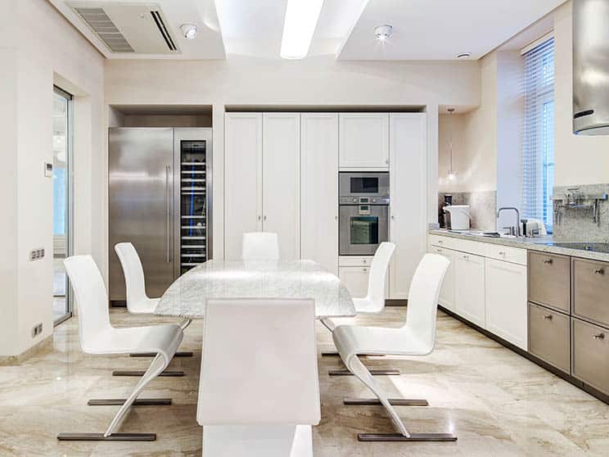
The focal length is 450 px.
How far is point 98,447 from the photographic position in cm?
213

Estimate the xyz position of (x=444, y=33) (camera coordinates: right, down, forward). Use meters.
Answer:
(1.34, -1.87, 4.38)

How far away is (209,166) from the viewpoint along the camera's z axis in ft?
17.0

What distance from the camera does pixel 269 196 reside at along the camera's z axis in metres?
5.18

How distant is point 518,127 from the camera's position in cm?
496

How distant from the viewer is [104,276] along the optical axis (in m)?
5.15

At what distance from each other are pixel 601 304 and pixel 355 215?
291cm

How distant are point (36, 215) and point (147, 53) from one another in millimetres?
2204

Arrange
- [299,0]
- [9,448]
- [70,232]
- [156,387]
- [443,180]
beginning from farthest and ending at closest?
1. [443,180]
2. [70,232]
3. [299,0]
4. [156,387]
5. [9,448]

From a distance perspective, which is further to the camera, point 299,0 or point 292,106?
point 292,106

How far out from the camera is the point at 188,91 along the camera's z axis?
5.11 metres

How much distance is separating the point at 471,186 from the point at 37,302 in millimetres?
4757

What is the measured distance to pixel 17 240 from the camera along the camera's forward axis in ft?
10.6

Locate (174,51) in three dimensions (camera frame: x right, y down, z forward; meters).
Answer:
(-1.37, -1.87, 4.71)

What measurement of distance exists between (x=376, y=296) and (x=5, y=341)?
2.73m

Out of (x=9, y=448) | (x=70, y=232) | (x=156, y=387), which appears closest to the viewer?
(x=9, y=448)

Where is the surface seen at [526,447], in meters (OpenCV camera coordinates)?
(1.07, 1.05, 2.21)

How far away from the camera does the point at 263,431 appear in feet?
5.67

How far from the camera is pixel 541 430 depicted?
238cm

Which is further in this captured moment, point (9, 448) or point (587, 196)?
point (587, 196)

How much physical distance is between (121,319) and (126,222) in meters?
1.15

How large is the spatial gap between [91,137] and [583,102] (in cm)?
439

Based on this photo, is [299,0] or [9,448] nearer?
[9,448]
